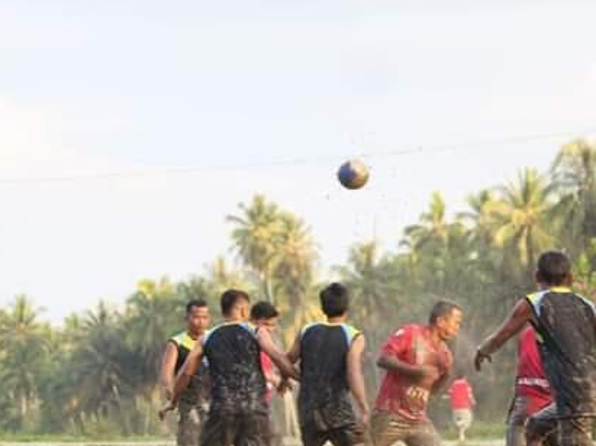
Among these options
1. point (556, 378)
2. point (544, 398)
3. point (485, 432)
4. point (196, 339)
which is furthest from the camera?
point (485, 432)

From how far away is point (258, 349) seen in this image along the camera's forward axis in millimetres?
15205

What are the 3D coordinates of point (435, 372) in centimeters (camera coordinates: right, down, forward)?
(113, 123, 1523)

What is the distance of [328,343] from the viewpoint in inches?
584

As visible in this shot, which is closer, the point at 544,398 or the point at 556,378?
the point at 556,378

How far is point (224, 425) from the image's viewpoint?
49.5 ft

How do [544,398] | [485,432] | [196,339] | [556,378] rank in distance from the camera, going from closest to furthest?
[556,378] → [544,398] → [196,339] → [485,432]

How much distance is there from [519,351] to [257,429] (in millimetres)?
2236

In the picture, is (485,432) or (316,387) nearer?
(316,387)

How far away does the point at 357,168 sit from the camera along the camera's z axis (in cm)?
2362

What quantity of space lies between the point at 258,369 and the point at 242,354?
0.20 meters

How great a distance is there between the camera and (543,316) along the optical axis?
38.1ft

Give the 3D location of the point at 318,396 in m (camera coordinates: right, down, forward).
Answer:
(0.16, 1.38, 14.83)

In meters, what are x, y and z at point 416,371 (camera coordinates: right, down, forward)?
(0.97, 1.21, 15.16)

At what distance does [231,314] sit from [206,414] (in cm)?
134

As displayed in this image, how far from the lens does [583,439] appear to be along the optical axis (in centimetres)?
1152

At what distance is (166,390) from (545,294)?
5.55m

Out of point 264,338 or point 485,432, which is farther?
point 485,432

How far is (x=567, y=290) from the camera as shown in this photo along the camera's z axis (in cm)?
1176

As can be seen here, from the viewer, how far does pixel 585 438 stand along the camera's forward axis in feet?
37.8

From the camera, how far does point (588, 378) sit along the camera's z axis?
37.9 feet

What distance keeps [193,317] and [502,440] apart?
3175 cm

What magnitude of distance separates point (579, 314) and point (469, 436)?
47093 mm
